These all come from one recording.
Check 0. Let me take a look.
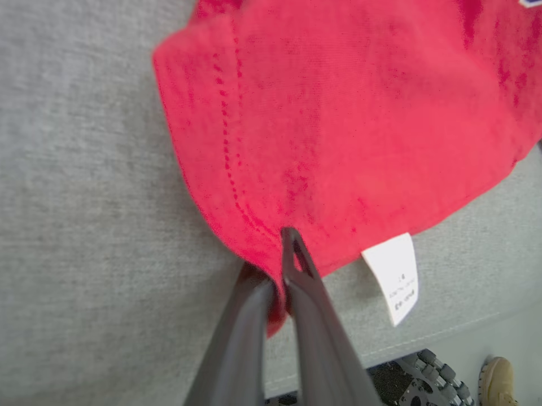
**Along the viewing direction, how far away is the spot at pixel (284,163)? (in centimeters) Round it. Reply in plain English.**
The camera is separated from the spot at pixel (284,163) by 10 cm.

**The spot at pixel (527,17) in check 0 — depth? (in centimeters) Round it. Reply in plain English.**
Seen from the camera, the spot at pixel (527,17) in check 0 lies at a depth of 15 cm.

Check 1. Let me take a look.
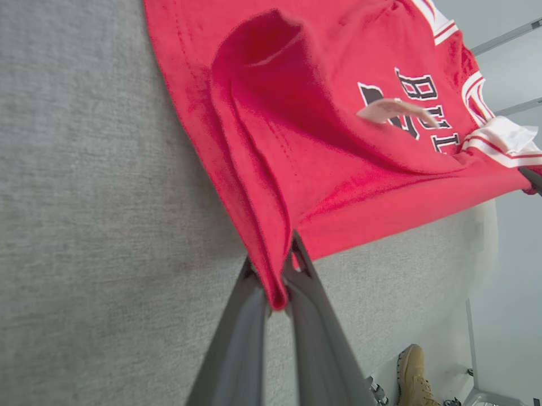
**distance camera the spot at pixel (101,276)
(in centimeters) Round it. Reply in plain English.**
From the viewpoint of this photo, the spot at pixel (101,276) is 10 cm away.

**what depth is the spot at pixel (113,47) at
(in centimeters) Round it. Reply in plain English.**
From the lens, the spot at pixel (113,47) is about 11 cm away.

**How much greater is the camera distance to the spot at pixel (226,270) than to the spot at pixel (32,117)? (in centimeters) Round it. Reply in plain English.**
Relative to the spot at pixel (32,117), the spot at pixel (226,270) is further back by 4 cm.

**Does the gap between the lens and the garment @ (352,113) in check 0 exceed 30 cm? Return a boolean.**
false

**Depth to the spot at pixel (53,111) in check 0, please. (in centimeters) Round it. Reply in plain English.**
From where the picture was taken, the spot at pixel (53,111) in check 0 is about 8 cm away.

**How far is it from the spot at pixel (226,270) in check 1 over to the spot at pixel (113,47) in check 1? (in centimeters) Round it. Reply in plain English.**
Measured point to point, the spot at pixel (226,270) in check 1 and the spot at pixel (113,47) in check 1 are 10 cm apart.

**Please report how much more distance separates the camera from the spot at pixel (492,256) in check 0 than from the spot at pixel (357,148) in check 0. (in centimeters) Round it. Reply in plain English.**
The depth gap between the spot at pixel (357,148) in check 0 and the farther spot at pixel (492,256) in check 0 is 6 cm.

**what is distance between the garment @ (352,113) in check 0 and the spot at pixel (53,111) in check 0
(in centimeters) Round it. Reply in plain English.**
In the real scene, the garment @ (352,113) in check 0 and the spot at pixel (53,111) in check 0 are separated by 10 cm, point to point.

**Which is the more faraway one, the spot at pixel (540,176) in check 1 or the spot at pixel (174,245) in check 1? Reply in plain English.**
Comparing how far the spot at pixel (540,176) in check 1 and the spot at pixel (174,245) in check 1 are from the camera, the farther is the spot at pixel (540,176) in check 1.

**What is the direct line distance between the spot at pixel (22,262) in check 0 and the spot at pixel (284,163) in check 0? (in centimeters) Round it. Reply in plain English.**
The spot at pixel (284,163) in check 0 lies at a distance from the spot at pixel (22,262) in check 0 of about 8 cm.

